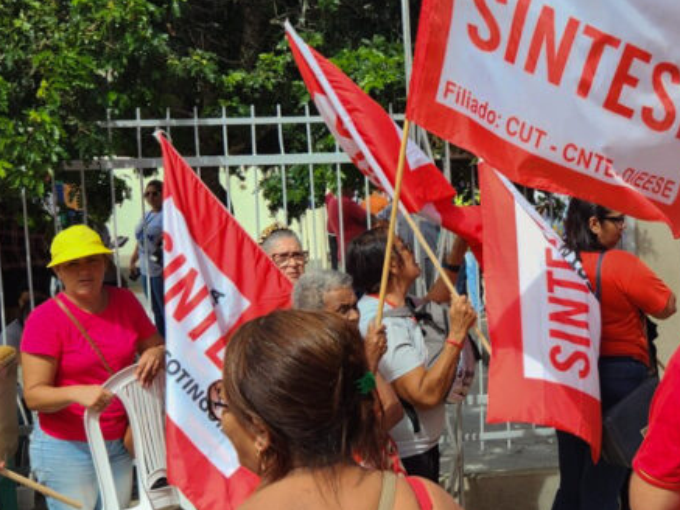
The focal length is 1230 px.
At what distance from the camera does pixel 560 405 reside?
4.65 m

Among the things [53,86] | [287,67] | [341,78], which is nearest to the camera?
[341,78]

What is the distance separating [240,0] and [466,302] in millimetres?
5116

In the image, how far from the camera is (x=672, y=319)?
6733 millimetres

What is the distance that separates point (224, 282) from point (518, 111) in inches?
50.8

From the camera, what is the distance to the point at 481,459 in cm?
609

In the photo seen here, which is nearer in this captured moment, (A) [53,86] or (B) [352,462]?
(B) [352,462]

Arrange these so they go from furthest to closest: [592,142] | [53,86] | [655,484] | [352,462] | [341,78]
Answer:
[53,86], [341,78], [592,142], [655,484], [352,462]

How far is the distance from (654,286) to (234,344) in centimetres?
320

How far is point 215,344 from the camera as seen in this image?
14.4 feet

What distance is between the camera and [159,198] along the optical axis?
23.6 ft

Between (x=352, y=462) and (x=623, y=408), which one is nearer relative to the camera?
(x=352, y=462)

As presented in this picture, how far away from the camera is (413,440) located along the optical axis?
190 inches

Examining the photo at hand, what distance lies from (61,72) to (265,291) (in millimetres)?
2302

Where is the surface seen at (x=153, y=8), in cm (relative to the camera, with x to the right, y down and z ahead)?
(-112, -148, 726)

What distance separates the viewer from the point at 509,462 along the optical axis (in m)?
6.00

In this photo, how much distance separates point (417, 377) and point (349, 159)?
1.23 m

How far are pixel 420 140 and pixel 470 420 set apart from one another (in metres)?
1.50

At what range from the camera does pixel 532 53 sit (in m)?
3.90

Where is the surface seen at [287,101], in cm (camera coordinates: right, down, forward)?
(-36, -103, 818)

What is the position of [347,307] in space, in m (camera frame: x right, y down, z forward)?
(0.03, 0.18, 4.22)

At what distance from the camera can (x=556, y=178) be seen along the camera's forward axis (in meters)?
3.95
